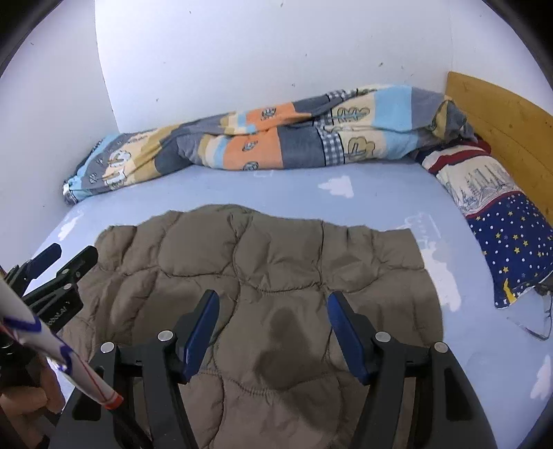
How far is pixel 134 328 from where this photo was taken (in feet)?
0.552

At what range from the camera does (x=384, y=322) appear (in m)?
0.167

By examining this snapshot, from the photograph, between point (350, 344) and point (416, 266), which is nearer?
point (350, 344)

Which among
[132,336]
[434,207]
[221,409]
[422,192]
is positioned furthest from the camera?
[422,192]

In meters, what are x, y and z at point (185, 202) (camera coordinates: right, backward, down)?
(-0.234, -0.532, -0.096)

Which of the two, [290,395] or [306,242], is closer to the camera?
[290,395]

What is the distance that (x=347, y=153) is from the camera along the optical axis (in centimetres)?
54.3

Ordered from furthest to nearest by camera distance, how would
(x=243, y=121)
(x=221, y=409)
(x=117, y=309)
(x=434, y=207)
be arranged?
(x=243, y=121)
(x=434, y=207)
(x=117, y=309)
(x=221, y=409)

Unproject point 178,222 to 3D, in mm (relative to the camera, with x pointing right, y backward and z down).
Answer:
(-117, -246, -19)

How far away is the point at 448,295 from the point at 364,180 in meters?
0.362

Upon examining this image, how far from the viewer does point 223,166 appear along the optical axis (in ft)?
1.983

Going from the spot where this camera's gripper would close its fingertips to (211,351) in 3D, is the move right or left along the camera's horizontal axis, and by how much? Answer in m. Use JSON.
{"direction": "left", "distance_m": 0.053}

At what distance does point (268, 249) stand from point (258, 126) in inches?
21.10

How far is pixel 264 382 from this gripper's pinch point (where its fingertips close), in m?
0.078

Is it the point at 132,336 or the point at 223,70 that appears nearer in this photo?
the point at 132,336

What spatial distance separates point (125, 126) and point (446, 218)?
1621 millimetres

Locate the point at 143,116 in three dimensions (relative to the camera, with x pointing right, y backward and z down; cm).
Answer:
(-76.7, -94.0, -72.4)

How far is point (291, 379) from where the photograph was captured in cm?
14.1

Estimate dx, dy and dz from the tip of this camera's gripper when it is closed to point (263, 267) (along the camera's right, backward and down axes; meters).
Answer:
(-0.011, -0.086, -0.006)

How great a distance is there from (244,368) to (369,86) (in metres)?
0.826

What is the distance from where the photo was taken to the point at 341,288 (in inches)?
8.23

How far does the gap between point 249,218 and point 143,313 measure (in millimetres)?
162

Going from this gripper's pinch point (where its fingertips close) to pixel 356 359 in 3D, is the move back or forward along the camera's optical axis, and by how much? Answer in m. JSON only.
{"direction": "back", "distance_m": 0.062}

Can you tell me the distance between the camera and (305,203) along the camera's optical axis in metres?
0.475

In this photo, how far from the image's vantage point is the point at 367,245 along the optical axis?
9.05 inches

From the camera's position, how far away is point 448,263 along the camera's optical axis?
0.296 metres

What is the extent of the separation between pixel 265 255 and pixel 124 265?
0.678 feet
